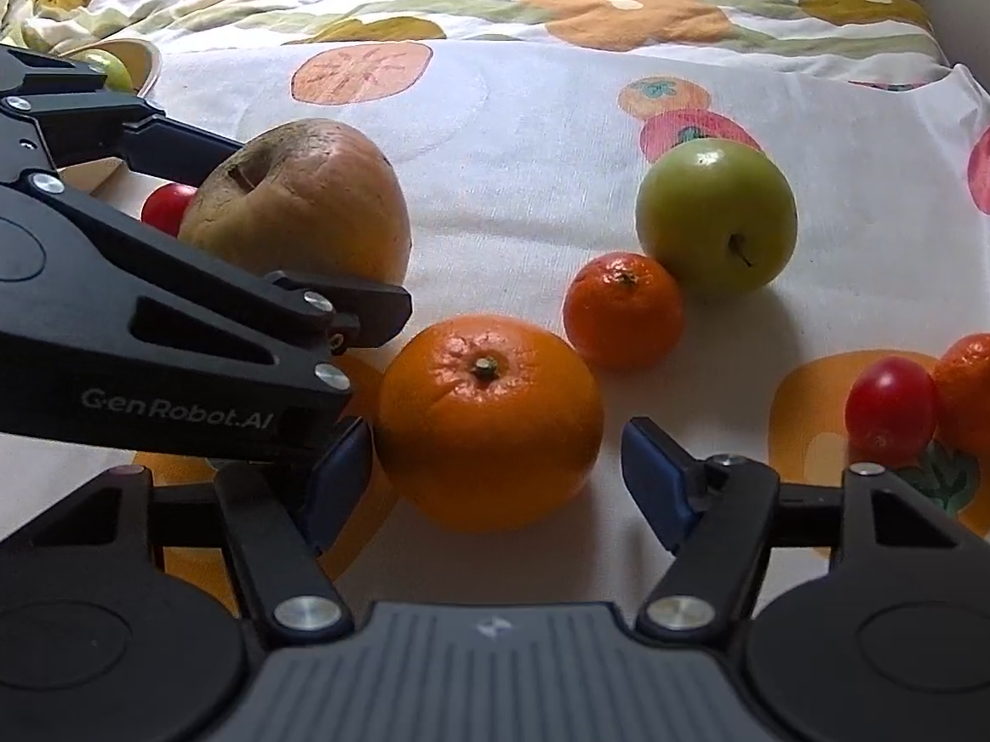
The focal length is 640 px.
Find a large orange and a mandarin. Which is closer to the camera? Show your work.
Large orange: at (489, 420), depth ≈ 12.3 cm
Mandarin: at (621, 311), depth ≈ 17.9 cm
Compare the depths: 12.3 < 17.9
Closer to the camera: large orange
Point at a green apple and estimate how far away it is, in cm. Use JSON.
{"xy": [715, 216], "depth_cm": 18.4}
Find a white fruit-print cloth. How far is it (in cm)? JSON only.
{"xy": [535, 139], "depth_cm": 28.3}
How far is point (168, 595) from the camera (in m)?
0.055
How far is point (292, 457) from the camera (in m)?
0.106
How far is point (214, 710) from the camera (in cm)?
4.1
